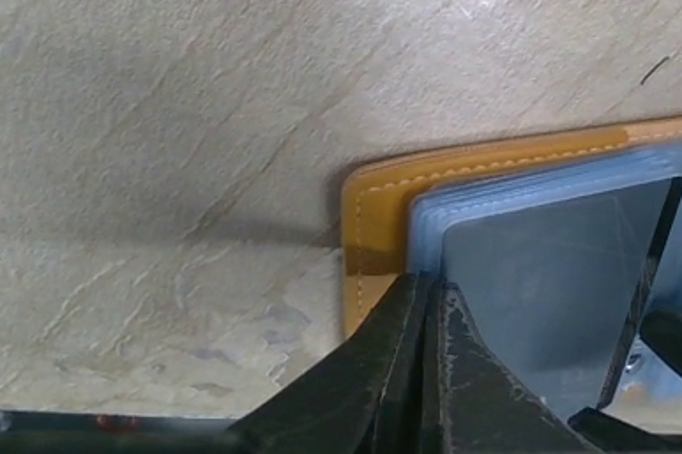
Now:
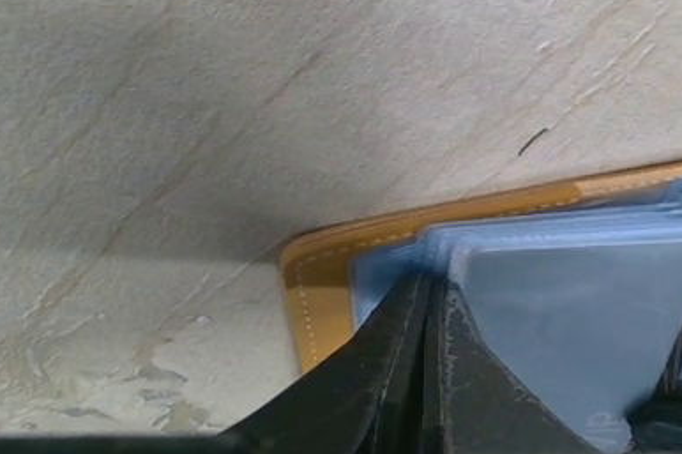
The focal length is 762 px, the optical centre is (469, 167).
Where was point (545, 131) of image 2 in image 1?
[666, 60]
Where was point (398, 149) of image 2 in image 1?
[539, 70]
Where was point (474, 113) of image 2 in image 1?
[609, 36]
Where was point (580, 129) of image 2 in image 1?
out of view
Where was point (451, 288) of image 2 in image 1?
on the gripper
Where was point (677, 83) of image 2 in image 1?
out of view
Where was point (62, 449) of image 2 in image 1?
on the gripper
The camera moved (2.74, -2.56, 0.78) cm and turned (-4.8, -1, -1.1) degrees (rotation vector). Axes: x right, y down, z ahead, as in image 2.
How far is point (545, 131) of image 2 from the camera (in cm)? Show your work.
Same point in image 1: (666, 60)
Lens distortion: small
With the camera's turn undone = (666, 60) rotated by (4.8, 1, 1.1) degrees = (686, -3)
Disparity in x = 686 − 545 = 141 px
Pixels from centre = 686 − 469 = 217 px
Depth = (focal length × move right − pixels from centre × move ahead) / disparity = (762 × 2.74 − 217 × 0.78) / 141 = (2087.88 − 169.26) / 141 = 1918.62 / 141 = 13.6 cm
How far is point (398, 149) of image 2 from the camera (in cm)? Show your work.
Same point in image 1: (539, 70)
Lens distortion: small
With the camera's turn undone = (539, 70) rotated by (4.8, 1, 1.1) degrees = (556, 6)
Disparity in x = 556 − 398 = 158 px
Pixels from centre = 556 − 469 = 87 px
Depth = (focal length × move right − pixels from centre × move ahead) / disparity = (762 × 2.74 − 87 × 0.78) / 158 = (2087.88 − 67.86) / 158 = 2020.02 / 158 = 12.8 cm
